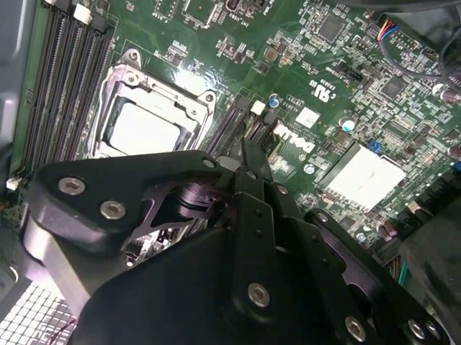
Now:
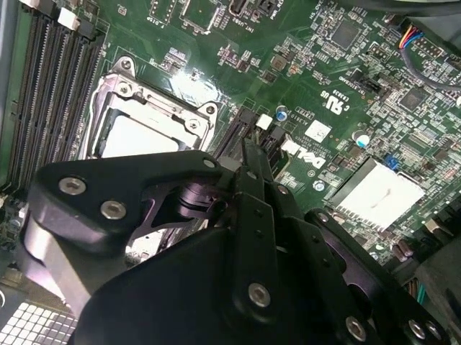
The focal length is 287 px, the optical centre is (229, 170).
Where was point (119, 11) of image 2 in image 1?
[127, 8]
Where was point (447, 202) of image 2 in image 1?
[428, 184]
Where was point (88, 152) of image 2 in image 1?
[97, 137]
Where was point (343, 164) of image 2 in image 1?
[331, 149]
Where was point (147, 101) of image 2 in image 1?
[152, 90]
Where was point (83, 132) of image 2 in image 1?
[92, 119]
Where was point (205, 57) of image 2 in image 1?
[205, 49]
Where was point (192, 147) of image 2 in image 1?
[193, 132]
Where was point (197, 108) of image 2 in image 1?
[197, 97]
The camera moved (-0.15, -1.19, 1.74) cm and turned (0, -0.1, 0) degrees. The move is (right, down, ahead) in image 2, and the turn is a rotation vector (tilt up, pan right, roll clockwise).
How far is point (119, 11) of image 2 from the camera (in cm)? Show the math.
Match in image 1: (127, 8)
Lens distortion: small
Corrected for the turn = (127, 8) rotated by (0, 0.1, 0) degrees = (128, 8)
Parallax in x = 128 - 119 = 9 px, too small to triangulate
Depth ~ 15.3 cm
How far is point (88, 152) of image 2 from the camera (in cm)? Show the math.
Match in image 1: (97, 137)
Lens distortion: small
Corrected for the turn = (97, 137) rotated by (0, 0.1, 0) degrees = (98, 137)
Parallax in y = 137 - 152 = -15 px
Pixels from centre = 137 - 170 = -33 px
Depth = (focal length * move down - pixels from centre * move ahead) / parallax = (287 * (-1.19) - (-33) * 1.74) / (-15) = (-341.53 - (-57.42)) / (-15) = -284.11 / (-15) = 18.9 cm
